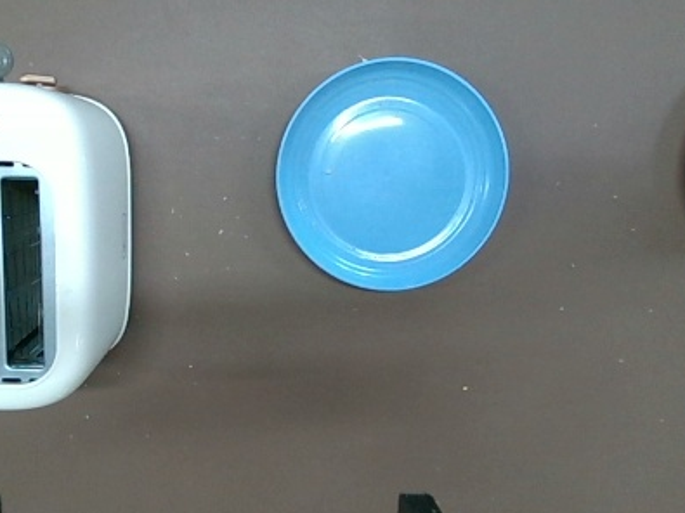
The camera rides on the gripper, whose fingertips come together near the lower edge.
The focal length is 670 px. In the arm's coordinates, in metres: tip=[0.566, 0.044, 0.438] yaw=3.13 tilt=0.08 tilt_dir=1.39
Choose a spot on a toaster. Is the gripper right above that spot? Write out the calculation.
Toaster: at (75, 179)
Going straight down, the gripper lands at: (241, 240)
Error right in the image ≈ -0.104 m
Error up in the image ≈ 0.066 m
Image right, in the arm's axes = (cos(yaw), sin(yaw)) = (cos(3.13), sin(3.13)) = (-1.000, 0.012)
Image up, in the arm's axes = (-sin(yaw), cos(yaw)) = (-0.012, -1.000)
Move = error right × image right + error up × image up = -0.104 × (-1.000, 0.012) + 0.066 × (-0.012, -1.000) = (0.103, -0.067) m
Target = tip + move = (0.566, 0.044) + (0.103, -0.067) = (0.669, -0.023) m
Distance to move = √(0.103² + (-0.067)²) = 0.123 m
Lined up (within 0.02 m)? 0.123 ≥ 0.02, so no
